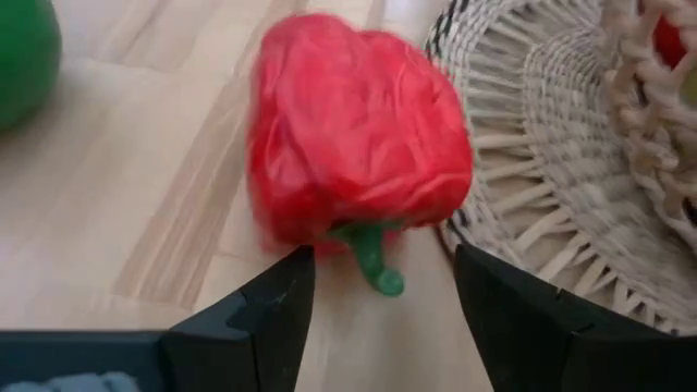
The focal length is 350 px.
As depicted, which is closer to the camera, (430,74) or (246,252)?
(430,74)

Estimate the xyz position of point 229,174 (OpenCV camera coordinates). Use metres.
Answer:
(-0.049, -0.009, 0.143)

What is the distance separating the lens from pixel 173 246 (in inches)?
4.91

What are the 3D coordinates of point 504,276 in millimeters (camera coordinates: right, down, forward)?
(36, 18, 81)

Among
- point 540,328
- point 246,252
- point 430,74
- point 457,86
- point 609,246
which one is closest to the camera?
point 540,328

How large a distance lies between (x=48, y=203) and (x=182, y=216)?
0.149ft

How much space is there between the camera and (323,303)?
12.5 cm

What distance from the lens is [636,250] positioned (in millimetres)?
149

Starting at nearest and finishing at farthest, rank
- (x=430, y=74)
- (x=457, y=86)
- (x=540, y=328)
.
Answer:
(x=540, y=328) → (x=430, y=74) → (x=457, y=86)

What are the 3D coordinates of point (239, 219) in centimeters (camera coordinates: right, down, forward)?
(-4.2, 0.8, 13.4)

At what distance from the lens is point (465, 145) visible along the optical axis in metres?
0.099

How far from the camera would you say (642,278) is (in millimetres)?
143

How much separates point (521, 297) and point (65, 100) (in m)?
0.182

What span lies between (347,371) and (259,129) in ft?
0.267

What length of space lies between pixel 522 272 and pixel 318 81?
0.070 m

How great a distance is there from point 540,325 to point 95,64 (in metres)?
0.197

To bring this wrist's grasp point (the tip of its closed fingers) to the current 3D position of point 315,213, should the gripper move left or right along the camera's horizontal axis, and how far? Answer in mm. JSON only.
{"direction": "left", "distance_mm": 20}

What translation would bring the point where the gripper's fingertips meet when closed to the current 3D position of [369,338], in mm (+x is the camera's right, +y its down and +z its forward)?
(-4, 30, 12)

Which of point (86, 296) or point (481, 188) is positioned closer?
point (86, 296)

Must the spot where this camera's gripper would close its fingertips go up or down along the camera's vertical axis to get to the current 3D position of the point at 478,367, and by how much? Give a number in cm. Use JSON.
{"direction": "down", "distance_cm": 4.1}

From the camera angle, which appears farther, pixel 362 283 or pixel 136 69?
pixel 136 69

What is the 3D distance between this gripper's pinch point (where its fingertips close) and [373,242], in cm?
0.7

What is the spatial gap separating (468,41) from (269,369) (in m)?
0.211

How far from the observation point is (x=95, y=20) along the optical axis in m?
0.172

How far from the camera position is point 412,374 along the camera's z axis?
0.118m

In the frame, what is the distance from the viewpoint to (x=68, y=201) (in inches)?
4.94

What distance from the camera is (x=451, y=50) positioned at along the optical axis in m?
0.202
